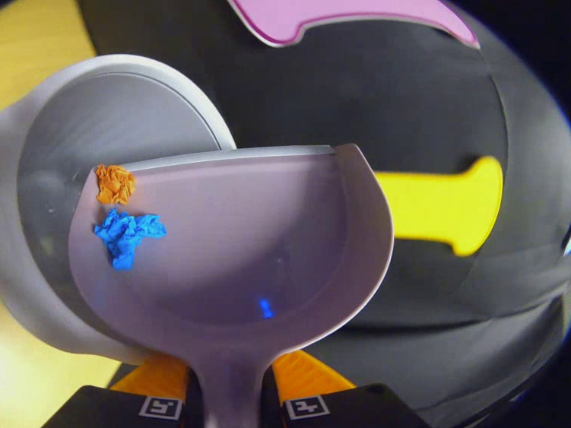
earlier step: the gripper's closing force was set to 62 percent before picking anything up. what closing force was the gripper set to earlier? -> it was set to 62 percent.
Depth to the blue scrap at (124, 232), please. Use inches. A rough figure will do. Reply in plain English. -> From the lens, the blue scrap at (124, 232) is about 5 in away.
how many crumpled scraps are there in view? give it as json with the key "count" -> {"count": 2}
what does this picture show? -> it shows a gripper holding a pale dustpan with a couple of crumpled scraps in it, with a round container and some colourful items behind it.
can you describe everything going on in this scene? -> a gripper with orange and black fingers is holding a pale purplish dustpan with an orange and a blue crumpled scrap in it. behind it there's a round, pale container with a grey inside, plus a yellow item and a pink item on a black surface. a yellowish surface shows along the left side.
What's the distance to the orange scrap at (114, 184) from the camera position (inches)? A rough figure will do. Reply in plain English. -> The distance between the lens and the orange scrap at (114, 184) is 5 in.
